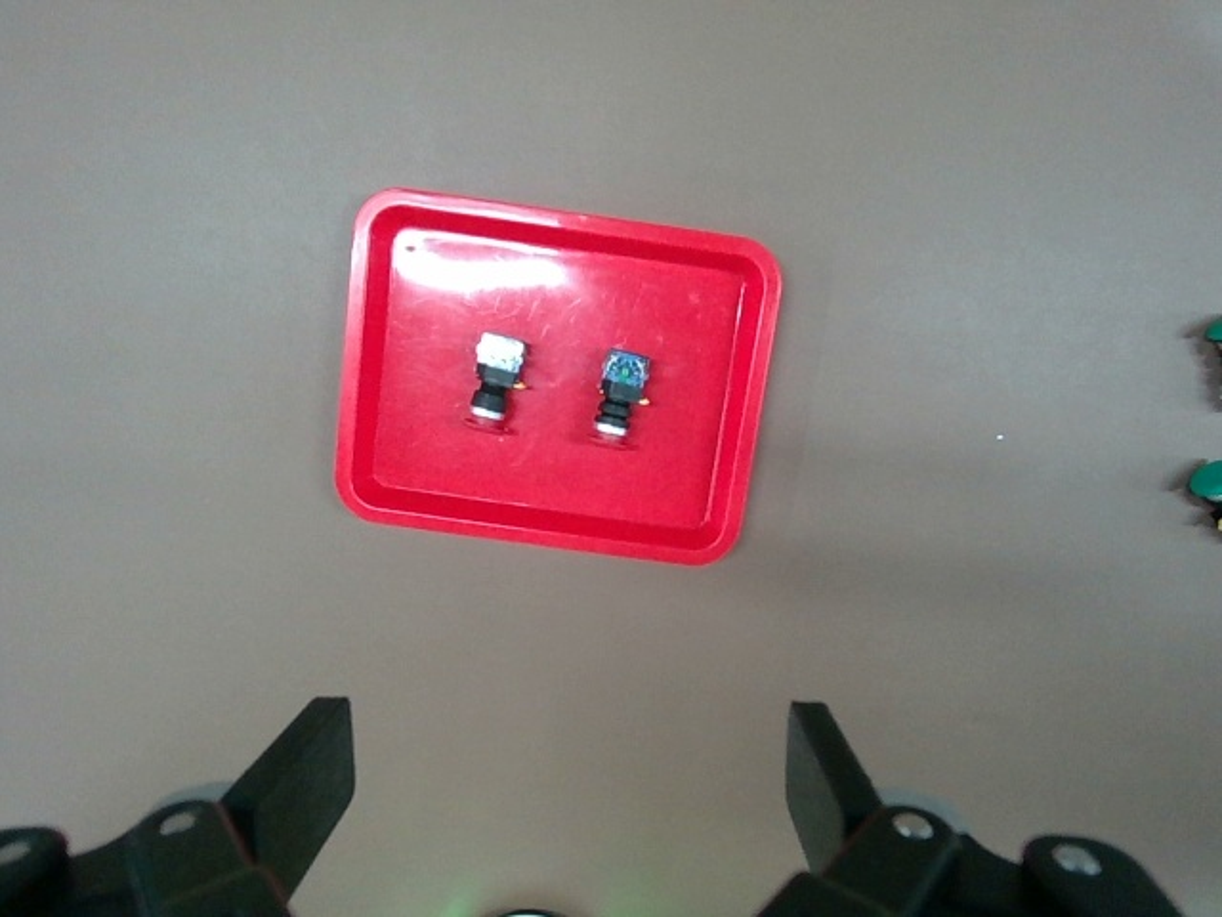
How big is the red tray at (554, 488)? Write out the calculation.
True size ≈ 33.1 cm
Opposite edges: (344, 349), (760, 408)
Size in the image = sqrt((760 - 344)^2 + (408 - 349)^2) = 420 px
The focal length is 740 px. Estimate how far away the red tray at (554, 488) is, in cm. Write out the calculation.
Distance from the camera = focal length * true size / size in the image = 740 * 33.1 / 420 = 58.3 cm
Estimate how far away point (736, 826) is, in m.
0.689
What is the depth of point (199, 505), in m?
0.627
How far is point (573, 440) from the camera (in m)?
0.622
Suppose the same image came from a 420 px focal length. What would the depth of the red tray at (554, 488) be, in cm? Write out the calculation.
Distance from the camera = focal length * true size / size in the image = 420 * 33.1 / 420 = 33.1 cm
